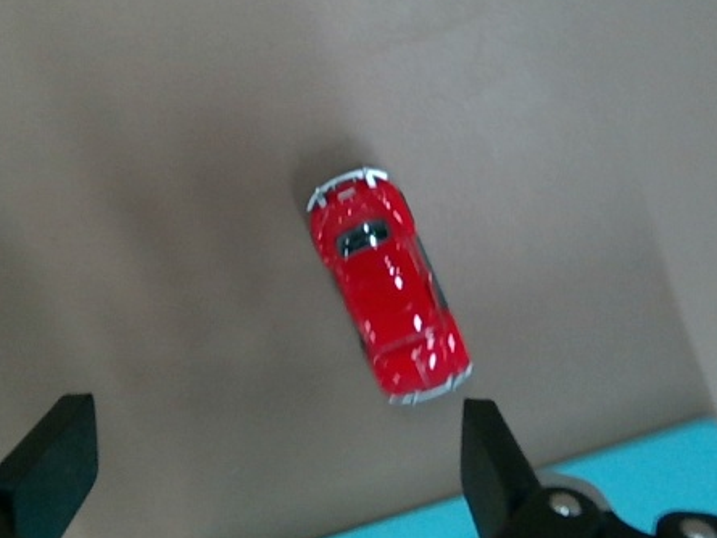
(1) Robot, how far forward along the gripper's pointing direction is the toy at pixel [363, 224] from your fingertips?
a) 47 mm
b) 92 mm
c) 66 mm
Solution: b) 92 mm
(2) In end-effector terms, how much left/right and up/down until the tool tip points at the toy at pixel [363, 224]?
a) 27 mm left, then 34 mm up
b) 27 mm right, then 34 mm down
c) 27 mm right, then 34 mm up
d) 27 mm left, then 34 mm down
Solution: c) 27 mm right, then 34 mm up
